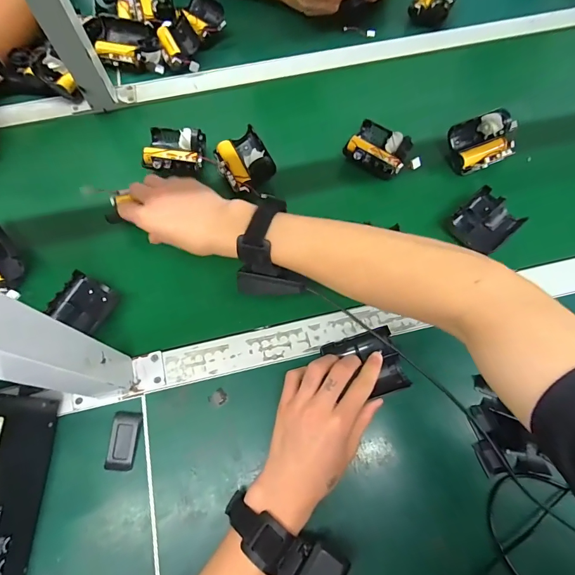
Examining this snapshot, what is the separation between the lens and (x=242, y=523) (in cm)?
31.9

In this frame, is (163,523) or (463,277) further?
(163,523)

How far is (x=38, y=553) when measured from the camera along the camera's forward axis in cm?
34.0

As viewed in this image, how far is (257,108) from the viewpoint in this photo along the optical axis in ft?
2.961

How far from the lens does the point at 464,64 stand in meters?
0.904

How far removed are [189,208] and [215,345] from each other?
157 mm

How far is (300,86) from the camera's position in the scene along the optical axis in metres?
0.839

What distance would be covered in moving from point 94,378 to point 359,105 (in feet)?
2.486

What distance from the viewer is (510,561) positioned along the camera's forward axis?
13.09 inches

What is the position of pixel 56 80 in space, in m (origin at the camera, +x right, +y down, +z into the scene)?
(-0.348, -0.311, 0.536)

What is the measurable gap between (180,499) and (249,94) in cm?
87.1

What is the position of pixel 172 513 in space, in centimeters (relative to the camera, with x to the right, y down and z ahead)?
(-11.3, 22.1, 35.1)

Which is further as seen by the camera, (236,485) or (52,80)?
(52,80)

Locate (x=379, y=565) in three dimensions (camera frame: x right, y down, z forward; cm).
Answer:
(8.7, 26.5, 34.4)

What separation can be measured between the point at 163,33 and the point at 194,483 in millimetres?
662

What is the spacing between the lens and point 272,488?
0.322 meters

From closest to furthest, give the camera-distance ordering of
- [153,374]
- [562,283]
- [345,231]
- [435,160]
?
[345,231]
[153,374]
[562,283]
[435,160]

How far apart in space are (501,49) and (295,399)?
933mm

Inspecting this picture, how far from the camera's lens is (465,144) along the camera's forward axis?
502 mm

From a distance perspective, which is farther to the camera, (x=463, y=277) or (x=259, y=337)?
(x=259, y=337)

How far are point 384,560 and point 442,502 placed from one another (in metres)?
0.079

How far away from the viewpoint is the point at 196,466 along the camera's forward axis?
369mm

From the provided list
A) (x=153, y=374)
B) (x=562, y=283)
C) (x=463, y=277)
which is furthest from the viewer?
(x=562, y=283)
